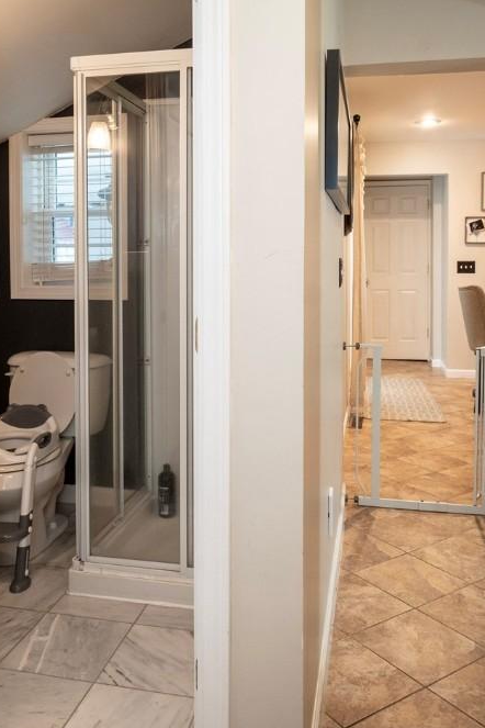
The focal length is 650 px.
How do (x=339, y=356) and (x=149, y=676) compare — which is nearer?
(x=149, y=676)

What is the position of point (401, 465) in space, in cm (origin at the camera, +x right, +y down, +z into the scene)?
(98, 62, 408)

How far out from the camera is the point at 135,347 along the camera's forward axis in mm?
2617

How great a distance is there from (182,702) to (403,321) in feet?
22.5

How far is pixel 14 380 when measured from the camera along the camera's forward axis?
3207mm

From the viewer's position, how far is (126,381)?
103 inches

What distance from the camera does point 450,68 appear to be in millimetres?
3195

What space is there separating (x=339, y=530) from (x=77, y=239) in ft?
5.23

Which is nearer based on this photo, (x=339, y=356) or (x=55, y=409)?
(x=339, y=356)

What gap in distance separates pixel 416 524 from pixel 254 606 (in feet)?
6.46

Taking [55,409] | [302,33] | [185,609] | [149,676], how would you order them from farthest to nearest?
[55,409] > [185,609] > [149,676] > [302,33]

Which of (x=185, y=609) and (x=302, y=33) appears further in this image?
(x=185, y=609)

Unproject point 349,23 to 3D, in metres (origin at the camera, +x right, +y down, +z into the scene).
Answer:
(0.52, -1.65, 3.15)

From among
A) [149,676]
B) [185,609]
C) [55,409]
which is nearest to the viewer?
[149,676]

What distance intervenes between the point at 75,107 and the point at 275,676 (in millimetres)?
2077

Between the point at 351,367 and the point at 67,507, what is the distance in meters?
3.23

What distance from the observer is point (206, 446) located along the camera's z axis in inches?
54.9

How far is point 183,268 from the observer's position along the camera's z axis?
2458 mm

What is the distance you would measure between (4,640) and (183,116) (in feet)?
6.40

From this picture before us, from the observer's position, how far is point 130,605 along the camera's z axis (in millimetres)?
2456

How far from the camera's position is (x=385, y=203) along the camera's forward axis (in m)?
8.07

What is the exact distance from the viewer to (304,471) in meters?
1.38

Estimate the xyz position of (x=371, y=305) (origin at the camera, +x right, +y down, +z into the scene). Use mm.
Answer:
(1624, -734, 8260)
